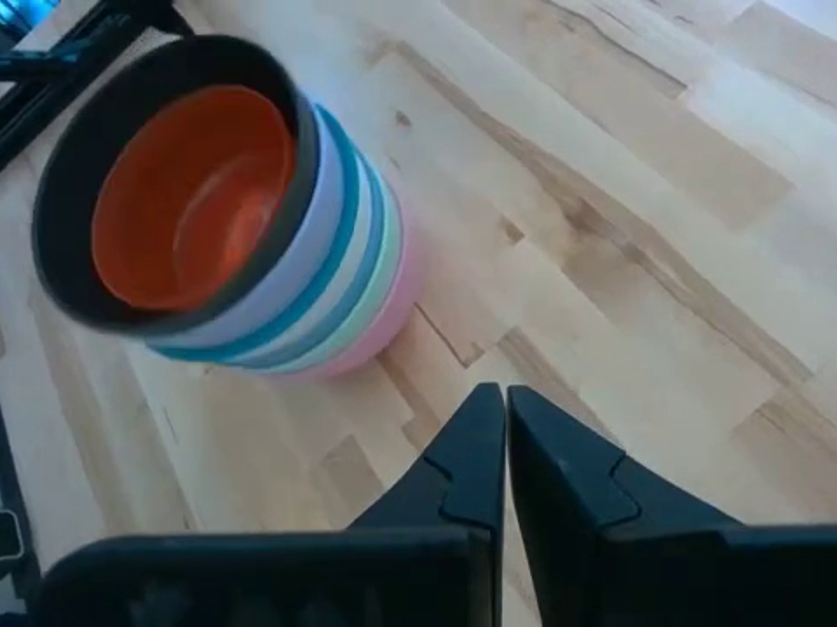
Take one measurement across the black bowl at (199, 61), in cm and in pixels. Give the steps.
Real span ≈ 14.6 cm
Opposite edges: (58, 306), (289, 75)
Apparent span = √((289 − 58)² + (306 − 75)²) = 327 px
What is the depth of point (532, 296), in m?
0.365
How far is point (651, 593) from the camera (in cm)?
5.1
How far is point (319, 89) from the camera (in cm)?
49.7
